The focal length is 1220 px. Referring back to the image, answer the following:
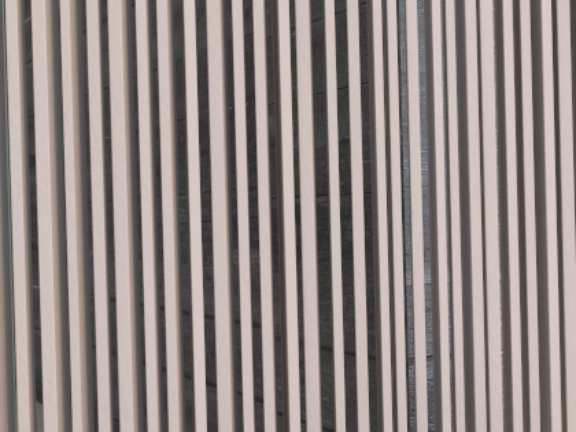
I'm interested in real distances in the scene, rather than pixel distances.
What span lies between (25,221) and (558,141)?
718 millimetres

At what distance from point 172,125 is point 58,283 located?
0.22m

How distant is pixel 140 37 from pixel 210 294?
1.59 meters

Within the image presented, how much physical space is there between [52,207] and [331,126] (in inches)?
14.0

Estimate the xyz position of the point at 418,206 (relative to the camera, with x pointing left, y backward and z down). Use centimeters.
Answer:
(-16, -153, -1)

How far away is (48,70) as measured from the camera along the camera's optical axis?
1.33 meters

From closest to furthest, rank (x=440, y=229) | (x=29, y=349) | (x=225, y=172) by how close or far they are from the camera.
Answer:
(x=29, y=349) < (x=225, y=172) < (x=440, y=229)

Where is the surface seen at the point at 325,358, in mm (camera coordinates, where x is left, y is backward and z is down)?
(-72, -2387, 278)

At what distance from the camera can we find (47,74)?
1320 mm

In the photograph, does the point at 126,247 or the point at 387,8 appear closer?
the point at 126,247

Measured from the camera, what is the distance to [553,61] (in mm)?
1665

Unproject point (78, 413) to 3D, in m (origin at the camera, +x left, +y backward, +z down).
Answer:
(0.23, -1.34, 0.22)

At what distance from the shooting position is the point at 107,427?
135 centimetres

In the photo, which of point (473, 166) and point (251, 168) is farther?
point (251, 168)

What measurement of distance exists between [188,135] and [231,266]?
169 mm

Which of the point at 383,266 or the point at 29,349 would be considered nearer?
the point at 29,349

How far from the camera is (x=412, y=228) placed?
5.01ft

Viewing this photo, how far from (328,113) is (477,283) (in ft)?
0.97

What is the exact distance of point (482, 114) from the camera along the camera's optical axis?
1.57 m

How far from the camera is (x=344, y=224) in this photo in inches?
90.7

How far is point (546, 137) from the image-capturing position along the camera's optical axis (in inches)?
63.3

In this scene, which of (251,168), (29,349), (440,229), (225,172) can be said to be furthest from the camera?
(251,168)

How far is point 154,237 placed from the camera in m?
1.39
